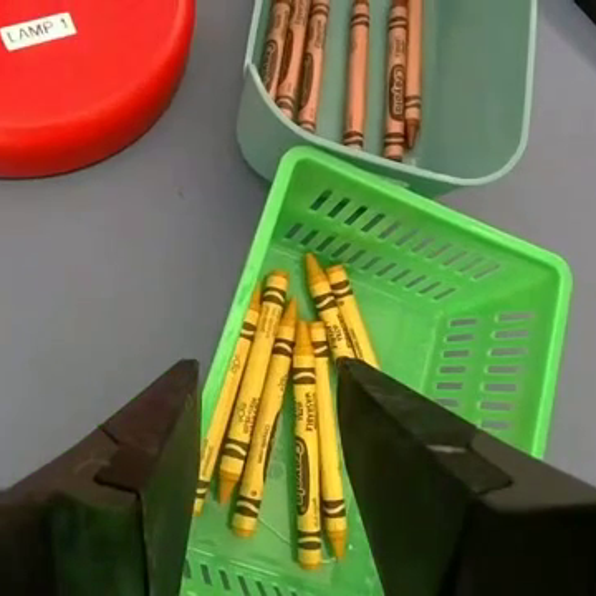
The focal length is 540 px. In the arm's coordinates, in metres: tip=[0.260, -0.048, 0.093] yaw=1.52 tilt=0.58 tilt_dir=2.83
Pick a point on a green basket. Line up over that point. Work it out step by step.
Green basket: pixel (489, 331)
Where the gripper would land: (205, 398)
Offset right in the picture ≈ 0.108 m
Offset up in the picture ≈ 0.026 m
Picture right, in the arm's axes = (cos(yaw), sin(yaw)) = (cos(1.52), sin(1.52)) = (0.051, 0.999)
Picture up, in the arm's axes = (-sin(yaw), cos(yaw)) = (-0.999, 0.051)
Move = offset right × picture right + offset up × picture up = 0.108 × (0.051, 0.999) + 0.026 × (-0.999, 0.051) = (-0.020, 0.109) m
New position = tip + move = (0.260, -0.048) + (-0.020, 0.109) = (0.240, 0.061) m
Length of the move = √((-0.020)² + 0.109²) = 0.111 m
Lined up before moving (within 0.02 m)? 0.111 ≥ 0.02, so no
